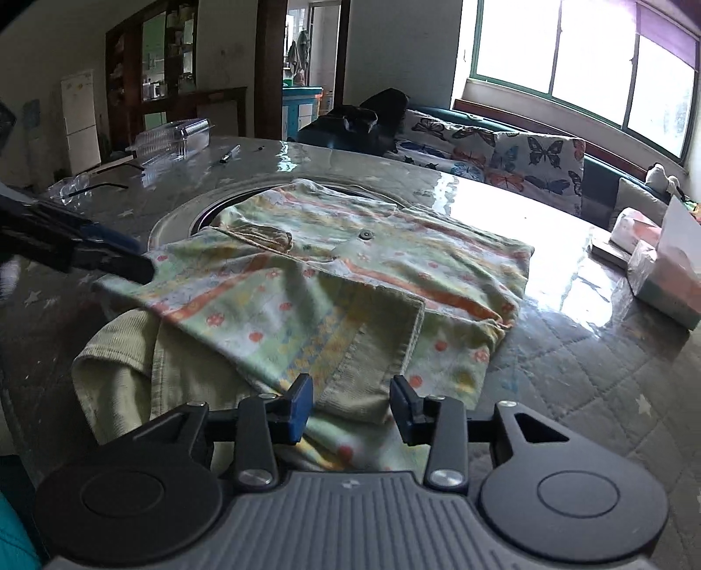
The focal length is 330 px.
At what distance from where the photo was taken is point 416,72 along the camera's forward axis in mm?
1694

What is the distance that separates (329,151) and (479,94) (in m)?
2.221

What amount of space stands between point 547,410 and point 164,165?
2.339 ft

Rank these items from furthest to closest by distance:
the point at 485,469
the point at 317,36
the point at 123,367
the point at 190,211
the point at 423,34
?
the point at 317,36
the point at 423,34
the point at 190,211
the point at 123,367
the point at 485,469

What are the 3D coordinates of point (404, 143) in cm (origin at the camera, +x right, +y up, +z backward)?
(31.6, 94.8, -174.2)

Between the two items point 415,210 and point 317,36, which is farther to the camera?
point 317,36

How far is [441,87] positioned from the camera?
169.5 cm

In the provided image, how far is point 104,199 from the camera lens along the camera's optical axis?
40.8 cm

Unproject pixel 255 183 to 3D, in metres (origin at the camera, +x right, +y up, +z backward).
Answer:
(-0.142, 0.182, -0.451)

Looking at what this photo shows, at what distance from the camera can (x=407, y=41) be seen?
1.584 meters

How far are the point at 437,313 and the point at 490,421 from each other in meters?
0.135

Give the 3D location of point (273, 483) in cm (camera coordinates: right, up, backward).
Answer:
(-1.5, -3.5, -5.5)

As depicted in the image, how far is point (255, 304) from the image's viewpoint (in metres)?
0.211

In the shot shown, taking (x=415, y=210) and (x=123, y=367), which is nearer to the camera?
(x=123, y=367)

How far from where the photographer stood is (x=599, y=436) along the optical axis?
0.154 meters

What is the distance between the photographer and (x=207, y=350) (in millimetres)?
175

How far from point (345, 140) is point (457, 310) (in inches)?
59.08

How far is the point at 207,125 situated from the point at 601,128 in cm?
268.0

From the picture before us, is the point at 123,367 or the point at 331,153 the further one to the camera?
the point at 331,153

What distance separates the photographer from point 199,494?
48 mm

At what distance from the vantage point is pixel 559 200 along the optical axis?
1479 millimetres

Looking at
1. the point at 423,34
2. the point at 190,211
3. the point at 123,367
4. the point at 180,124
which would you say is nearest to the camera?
the point at 123,367

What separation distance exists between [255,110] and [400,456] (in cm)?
296.3
